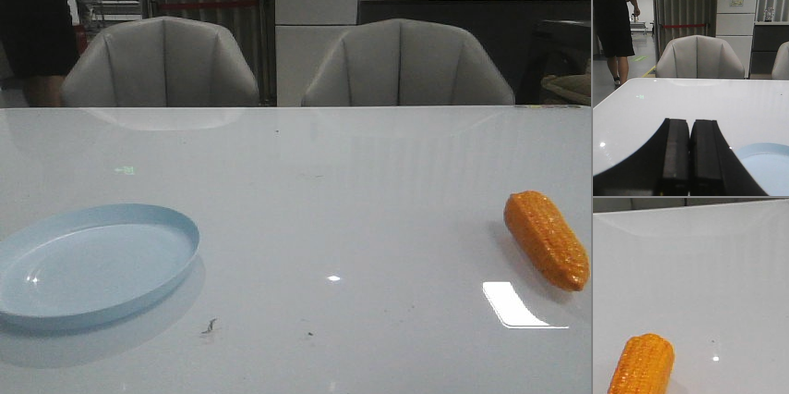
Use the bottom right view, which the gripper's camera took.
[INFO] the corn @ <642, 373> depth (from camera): 334 mm
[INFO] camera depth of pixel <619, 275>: 603 mm
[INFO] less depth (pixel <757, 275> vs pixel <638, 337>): pixel <638, 337>
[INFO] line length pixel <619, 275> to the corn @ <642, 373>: 290 mm
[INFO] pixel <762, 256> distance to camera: 637 mm
